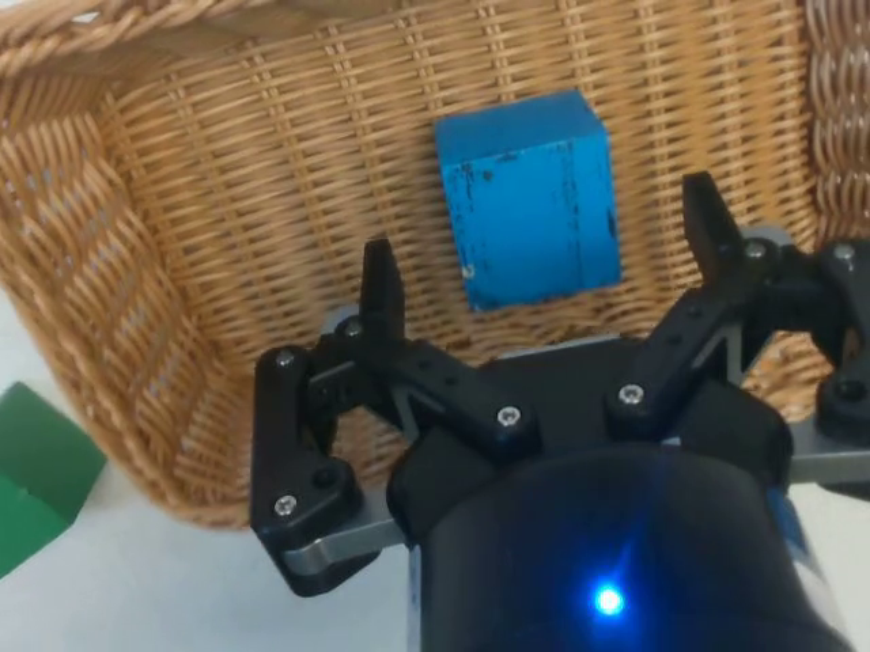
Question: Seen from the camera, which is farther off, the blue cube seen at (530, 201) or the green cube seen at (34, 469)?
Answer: The green cube sits farther back.

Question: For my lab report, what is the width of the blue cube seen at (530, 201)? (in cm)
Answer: Around 5.0cm, I'd say.

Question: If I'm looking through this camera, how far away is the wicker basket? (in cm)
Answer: I'd estimate 30.5cm.

